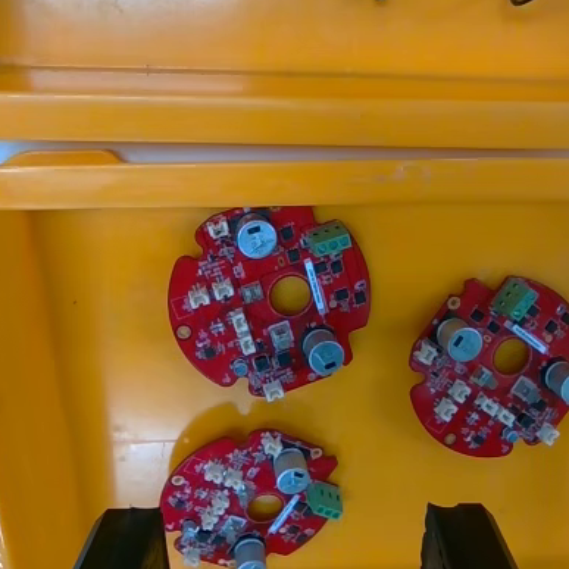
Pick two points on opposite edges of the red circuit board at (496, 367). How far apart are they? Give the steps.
Physical size ~ 9.0 cm
Endpoints: (453, 448), (542, 285)
Size in pixels = sqrt((542 - 453)**2 + (448 - 285)**2) = 186 px
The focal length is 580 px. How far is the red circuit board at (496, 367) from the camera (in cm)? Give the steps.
Distance = focal length * physical size / size in pixels = 580 * 9.0 / 186 = 28.1 cm
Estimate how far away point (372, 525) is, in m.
0.315
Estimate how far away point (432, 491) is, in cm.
31.0
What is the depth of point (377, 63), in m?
0.237
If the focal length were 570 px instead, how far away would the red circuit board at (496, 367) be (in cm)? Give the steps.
Distance = focal length * physical size / size in pixels = 570 * 9.0 / 186 = 27.6 cm
